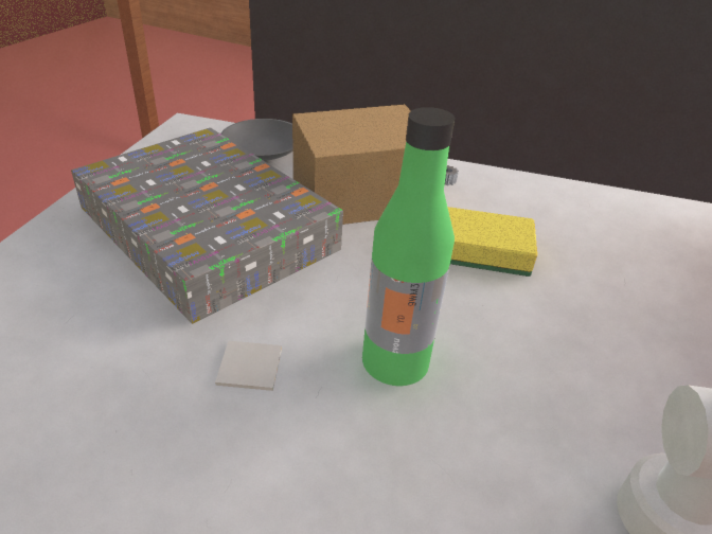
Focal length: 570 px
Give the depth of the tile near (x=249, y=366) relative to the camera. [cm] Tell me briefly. About 49.8 cm from the camera.
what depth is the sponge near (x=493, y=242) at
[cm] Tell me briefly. Its depth is about 62.4 cm.
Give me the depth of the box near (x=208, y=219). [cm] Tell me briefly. It's about 58.6 cm away.
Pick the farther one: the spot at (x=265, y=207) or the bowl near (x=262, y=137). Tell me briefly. That would be the bowl near (x=262, y=137).
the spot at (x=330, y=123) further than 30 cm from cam Yes
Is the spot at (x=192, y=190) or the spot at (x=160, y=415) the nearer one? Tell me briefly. The spot at (x=160, y=415) is nearer.
